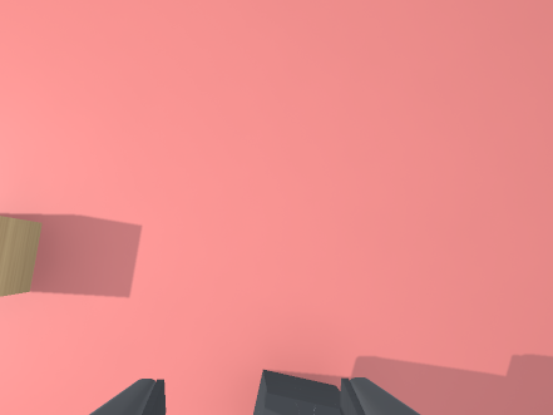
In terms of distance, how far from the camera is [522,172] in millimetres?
215

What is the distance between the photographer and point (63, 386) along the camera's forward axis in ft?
0.609

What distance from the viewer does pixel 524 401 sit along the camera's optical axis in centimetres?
20.3

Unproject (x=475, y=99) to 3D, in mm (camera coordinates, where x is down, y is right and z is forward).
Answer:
(-51, 94, 217)

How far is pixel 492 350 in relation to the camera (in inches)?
8.04

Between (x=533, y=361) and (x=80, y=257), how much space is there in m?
0.217

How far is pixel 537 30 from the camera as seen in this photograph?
0.734ft

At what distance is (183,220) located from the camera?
199 mm

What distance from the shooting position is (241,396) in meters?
0.192

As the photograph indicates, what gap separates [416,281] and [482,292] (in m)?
0.031

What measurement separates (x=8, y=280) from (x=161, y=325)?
2.65 inches

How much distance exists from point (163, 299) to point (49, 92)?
112mm

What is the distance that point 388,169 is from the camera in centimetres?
21.0

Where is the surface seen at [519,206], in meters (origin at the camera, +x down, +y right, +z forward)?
(0.000, 0.114, 0.213)

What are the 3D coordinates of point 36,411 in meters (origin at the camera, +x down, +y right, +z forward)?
(0.094, -0.110, 0.183)

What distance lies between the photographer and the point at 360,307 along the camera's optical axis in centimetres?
20.1
